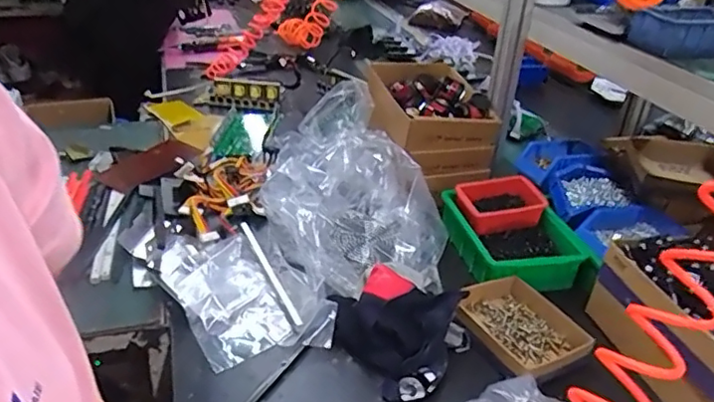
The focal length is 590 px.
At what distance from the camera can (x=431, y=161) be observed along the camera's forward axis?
1082mm

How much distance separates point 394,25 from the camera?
216.0 centimetres

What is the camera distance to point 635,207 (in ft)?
3.301

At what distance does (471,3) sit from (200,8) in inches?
48.90

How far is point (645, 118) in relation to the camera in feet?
4.054

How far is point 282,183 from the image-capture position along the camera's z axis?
1.087 meters

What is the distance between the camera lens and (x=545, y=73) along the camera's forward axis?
1.775m

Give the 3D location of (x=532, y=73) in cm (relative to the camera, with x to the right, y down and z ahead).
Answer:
(54.1, -39.4, 180.4)

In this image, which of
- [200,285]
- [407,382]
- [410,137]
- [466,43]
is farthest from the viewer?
[466,43]

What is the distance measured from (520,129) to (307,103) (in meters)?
0.563

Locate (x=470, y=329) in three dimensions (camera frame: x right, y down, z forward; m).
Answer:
(0.163, 0.185, 0.841)

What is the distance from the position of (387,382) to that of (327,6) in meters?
1.433

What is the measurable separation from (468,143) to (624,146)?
0.304 metres

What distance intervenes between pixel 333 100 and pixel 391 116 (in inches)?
5.45

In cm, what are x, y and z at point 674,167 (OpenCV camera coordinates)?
(57.8, -6.1, 106.5)

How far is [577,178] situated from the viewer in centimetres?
103.7

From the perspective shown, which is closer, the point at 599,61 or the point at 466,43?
the point at 599,61

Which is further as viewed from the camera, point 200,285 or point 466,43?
point 466,43

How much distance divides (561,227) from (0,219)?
0.883m

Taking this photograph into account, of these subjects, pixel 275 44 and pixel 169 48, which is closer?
pixel 169 48

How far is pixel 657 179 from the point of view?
0.995m

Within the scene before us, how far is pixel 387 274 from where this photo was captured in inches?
32.17

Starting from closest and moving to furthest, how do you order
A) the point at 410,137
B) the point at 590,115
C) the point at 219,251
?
the point at 219,251, the point at 410,137, the point at 590,115
